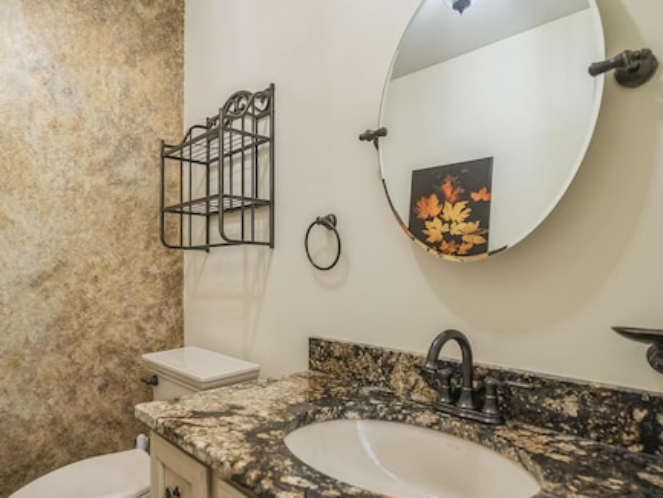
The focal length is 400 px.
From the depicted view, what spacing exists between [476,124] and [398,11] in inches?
16.9

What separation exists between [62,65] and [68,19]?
0.21m

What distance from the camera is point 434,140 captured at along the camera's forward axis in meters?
1.07

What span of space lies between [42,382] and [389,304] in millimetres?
1458

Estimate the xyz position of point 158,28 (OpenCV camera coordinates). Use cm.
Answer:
(-85, -107, 198)

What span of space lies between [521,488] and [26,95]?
6.71 ft

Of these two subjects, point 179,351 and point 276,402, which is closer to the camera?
point 276,402

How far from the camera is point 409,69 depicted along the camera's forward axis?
3.67 ft

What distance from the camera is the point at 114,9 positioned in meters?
1.83

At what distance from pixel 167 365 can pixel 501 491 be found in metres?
1.18

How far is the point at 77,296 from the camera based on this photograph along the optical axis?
1.64 metres

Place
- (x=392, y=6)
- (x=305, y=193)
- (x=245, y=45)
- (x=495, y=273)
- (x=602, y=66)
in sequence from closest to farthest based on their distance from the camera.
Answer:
1. (x=602, y=66)
2. (x=495, y=273)
3. (x=392, y=6)
4. (x=305, y=193)
5. (x=245, y=45)

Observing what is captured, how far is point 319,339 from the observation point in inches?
50.1

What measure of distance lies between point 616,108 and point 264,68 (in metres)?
1.17

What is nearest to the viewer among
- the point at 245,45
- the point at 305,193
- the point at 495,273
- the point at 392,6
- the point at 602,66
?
the point at 602,66

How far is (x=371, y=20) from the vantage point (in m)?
1.23

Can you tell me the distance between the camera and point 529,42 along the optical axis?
0.93m

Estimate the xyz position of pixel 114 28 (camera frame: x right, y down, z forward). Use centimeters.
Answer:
(-100, -100, 183)

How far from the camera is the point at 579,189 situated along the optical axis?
2.85 ft

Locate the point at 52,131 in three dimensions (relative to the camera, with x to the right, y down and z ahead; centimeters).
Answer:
(-116, -49, 162)

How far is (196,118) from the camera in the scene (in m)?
1.96

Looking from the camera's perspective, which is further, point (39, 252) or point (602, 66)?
point (39, 252)

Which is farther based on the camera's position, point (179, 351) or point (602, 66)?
point (179, 351)
